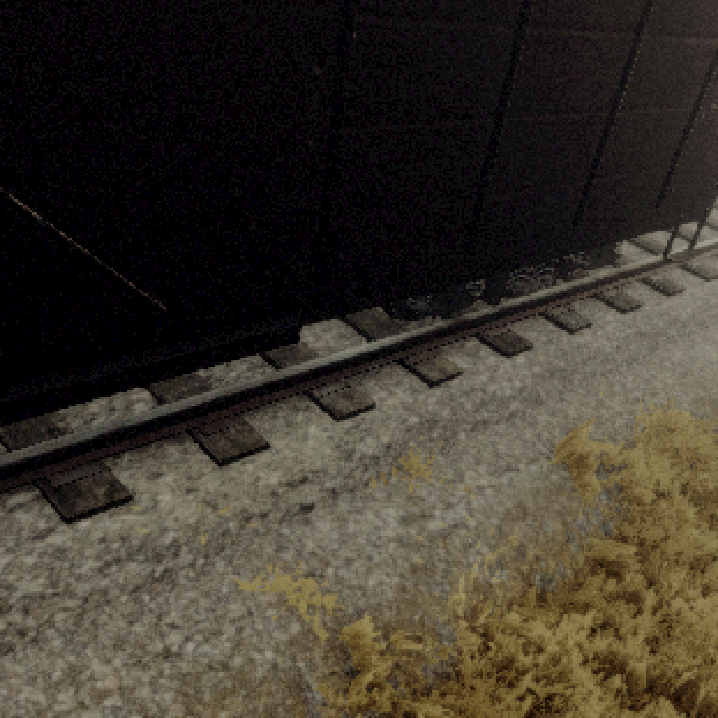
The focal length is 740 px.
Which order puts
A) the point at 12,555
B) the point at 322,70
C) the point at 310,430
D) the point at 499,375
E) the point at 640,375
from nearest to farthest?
the point at 322,70 < the point at 12,555 < the point at 310,430 < the point at 499,375 < the point at 640,375

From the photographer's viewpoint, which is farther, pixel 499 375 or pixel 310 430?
pixel 499 375

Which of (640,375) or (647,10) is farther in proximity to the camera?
(640,375)

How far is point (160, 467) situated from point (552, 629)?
2.80m

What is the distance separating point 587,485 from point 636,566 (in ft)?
2.46

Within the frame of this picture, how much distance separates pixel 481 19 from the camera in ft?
14.4

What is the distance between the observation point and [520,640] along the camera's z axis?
4.36 m

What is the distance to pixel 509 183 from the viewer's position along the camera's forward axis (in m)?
5.28

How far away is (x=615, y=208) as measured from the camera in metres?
6.45

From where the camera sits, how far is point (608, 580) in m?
5.35

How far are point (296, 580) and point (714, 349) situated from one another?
5.98 metres

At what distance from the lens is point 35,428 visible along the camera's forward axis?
16.8 feet

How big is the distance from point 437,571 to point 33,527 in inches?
98.7

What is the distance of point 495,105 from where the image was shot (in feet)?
15.7

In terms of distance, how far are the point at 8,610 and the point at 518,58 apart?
169 inches

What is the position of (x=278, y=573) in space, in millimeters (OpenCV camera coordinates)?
(-493, 1355, 4502)

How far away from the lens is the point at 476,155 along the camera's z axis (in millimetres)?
4914

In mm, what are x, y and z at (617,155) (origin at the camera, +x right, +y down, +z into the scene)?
(2093, -1582, 6047)

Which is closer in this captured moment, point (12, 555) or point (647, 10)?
point (12, 555)

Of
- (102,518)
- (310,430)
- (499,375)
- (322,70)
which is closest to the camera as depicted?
(322,70)

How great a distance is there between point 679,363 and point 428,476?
12.4 ft

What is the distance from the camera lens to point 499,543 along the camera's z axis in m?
5.16

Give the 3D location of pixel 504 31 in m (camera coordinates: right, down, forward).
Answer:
(0.87, -1.85, 4.54)
